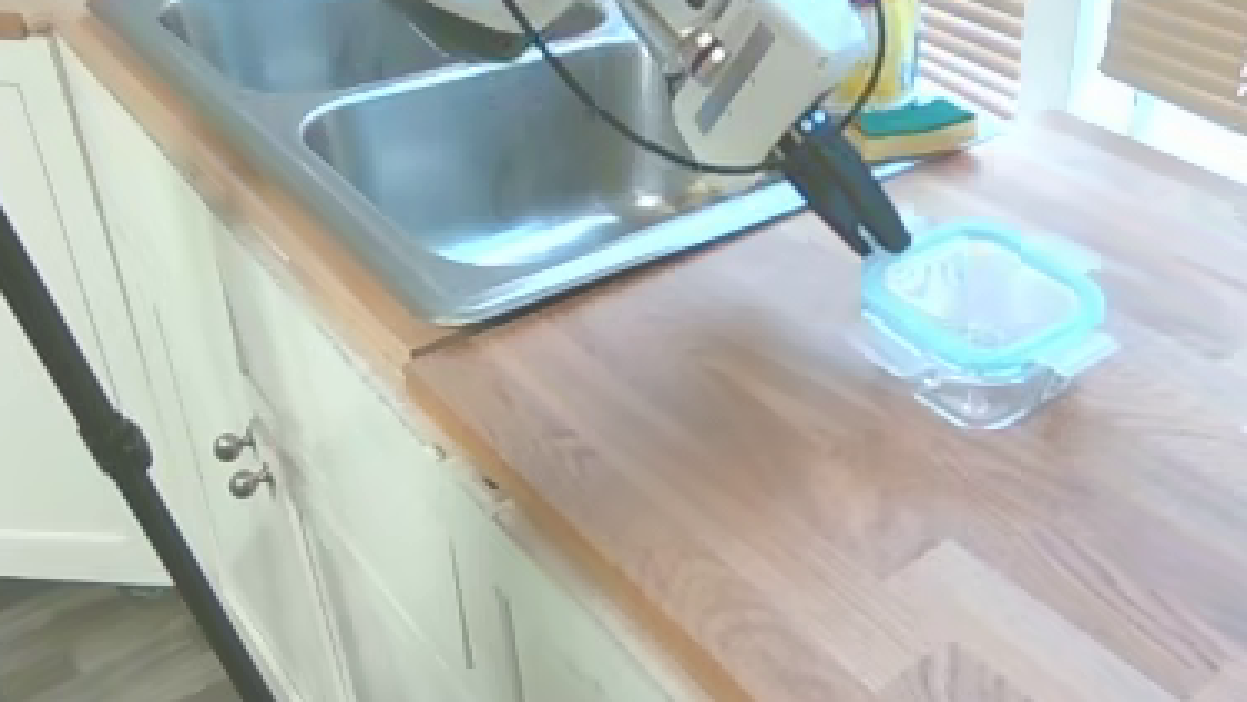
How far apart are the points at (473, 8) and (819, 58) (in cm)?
19.6
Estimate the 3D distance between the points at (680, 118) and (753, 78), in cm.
10.6
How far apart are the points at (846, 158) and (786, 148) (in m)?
0.04
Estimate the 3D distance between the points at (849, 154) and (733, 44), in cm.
9.9
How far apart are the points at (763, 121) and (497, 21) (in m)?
0.17
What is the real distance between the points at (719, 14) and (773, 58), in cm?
4.1
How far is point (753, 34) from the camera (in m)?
0.79
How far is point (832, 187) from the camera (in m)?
0.82
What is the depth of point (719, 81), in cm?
84.1
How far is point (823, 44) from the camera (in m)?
0.74
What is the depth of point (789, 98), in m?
0.79
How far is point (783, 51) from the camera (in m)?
0.77
